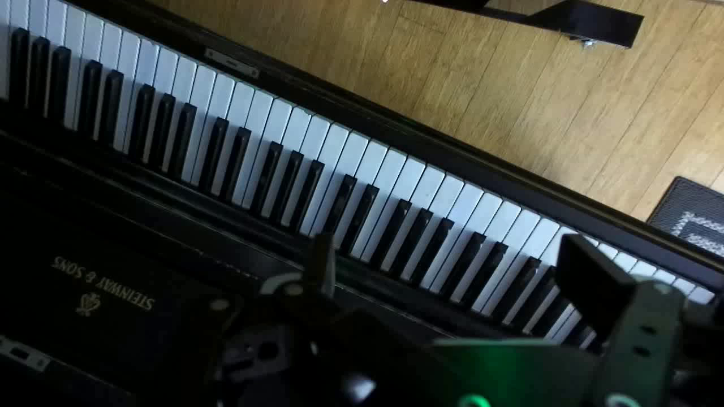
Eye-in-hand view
Find the depth of the keys at pixel (367, 170).
Options: 6 centimeters | 24 centimeters | 48 centimeters | 12 centimeters
48 centimeters
Depth of point (699, 55) minus depth of point (419, 273)?
Options: 26 centimeters | 58 centimeters | 17 centimeters | 39 centimeters
58 centimeters
What's the depth of point (354, 142) in this frame?
Options: 88 centimeters | 14 centimeters | 47 centimeters | 26 centimeters
47 centimeters
Which of the two, point (518, 294) or point (464, 113), is further from the camera?
Options: point (464, 113) | point (518, 294)
point (464, 113)
What distance separates point (534, 217) from the camera?
Options: 30 centimeters | 47 centimeters
47 centimeters
depth from camera for point (708, 95)
Options: 44 centimeters | 28 centimeters | 112 centimeters | 70 centimeters
112 centimeters
